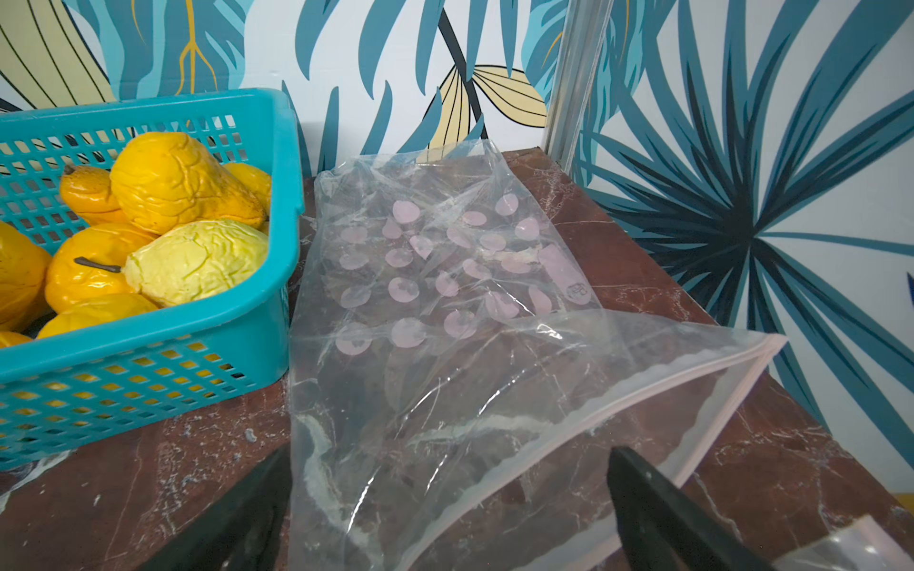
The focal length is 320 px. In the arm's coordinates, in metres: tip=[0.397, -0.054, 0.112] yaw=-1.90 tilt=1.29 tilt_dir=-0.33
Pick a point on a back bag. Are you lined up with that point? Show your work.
Back bag: pixel (445, 277)
Spot straight below the gripper: (448, 542)
Gap right in the picture ≈ -0.004 m
Gap up in the picture ≈ 0.174 m
Picture right, in the arm's axes = (cos(yaw), sin(yaw)) = (cos(-1.90), sin(-1.90)) = (-0.323, -0.946)
Picture up, in the arm's axes = (-sin(yaw), cos(yaw)) = (0.946, -0.323)
Move = gap right * picture right + gap up * picture up = -0.004 * (-0.323, -0.946) + 0.174 * (0.946, -0.323) = (0.166, -0.052) m
Goal = tip + move = (0.397, -0.054) + (0.166, -0.052) = (0.563, -0.106) m
Distance to move = sqrt(0.166^2 + (-0.052)^2) = 0.174 m
Lined up (within 0.02 m)? 0.174 >= 0.02, so no
